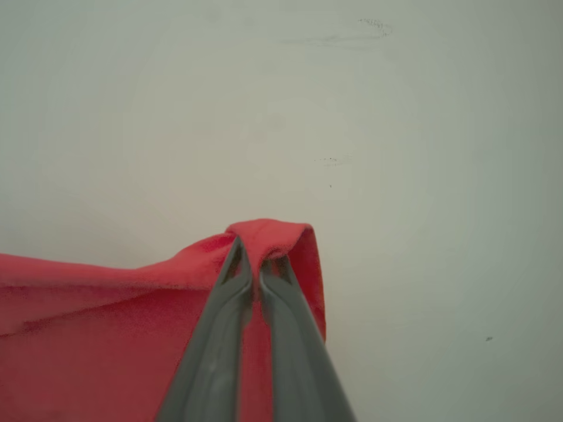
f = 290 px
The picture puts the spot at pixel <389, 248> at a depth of 0.304m.
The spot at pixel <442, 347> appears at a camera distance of 0.307m.
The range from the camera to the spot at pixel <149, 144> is 0.333m.
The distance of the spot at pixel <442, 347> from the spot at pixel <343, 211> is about 0.185m.
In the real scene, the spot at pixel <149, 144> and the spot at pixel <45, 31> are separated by 0.207m, point to point.
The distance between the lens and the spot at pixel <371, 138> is 0.322m.
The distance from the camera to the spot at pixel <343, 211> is 0.308m.
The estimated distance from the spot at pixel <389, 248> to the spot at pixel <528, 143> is 0.174m.
